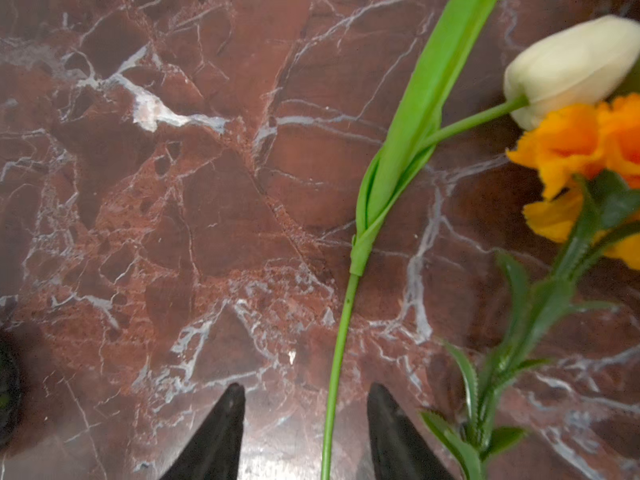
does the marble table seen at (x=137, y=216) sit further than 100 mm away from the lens yes
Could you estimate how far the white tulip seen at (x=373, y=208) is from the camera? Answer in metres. Around 0.133 m.
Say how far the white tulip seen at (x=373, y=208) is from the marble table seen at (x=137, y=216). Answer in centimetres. My estimate is 14.4 cm.
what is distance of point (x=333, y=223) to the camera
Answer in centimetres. It's 15.2 cm away.
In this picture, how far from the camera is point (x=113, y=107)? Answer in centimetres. It's about 16.7 cm away.
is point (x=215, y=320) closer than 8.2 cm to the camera no
